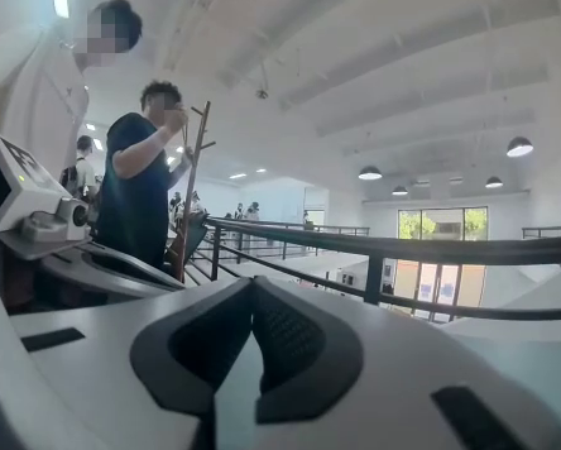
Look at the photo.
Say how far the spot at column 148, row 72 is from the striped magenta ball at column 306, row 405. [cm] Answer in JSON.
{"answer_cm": null}
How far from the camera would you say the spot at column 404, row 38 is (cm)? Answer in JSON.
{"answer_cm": 174}
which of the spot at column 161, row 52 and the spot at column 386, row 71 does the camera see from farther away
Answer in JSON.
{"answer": "spot at column 386, row 71"}
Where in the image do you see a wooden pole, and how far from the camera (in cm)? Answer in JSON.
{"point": [192, 177], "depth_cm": 95}
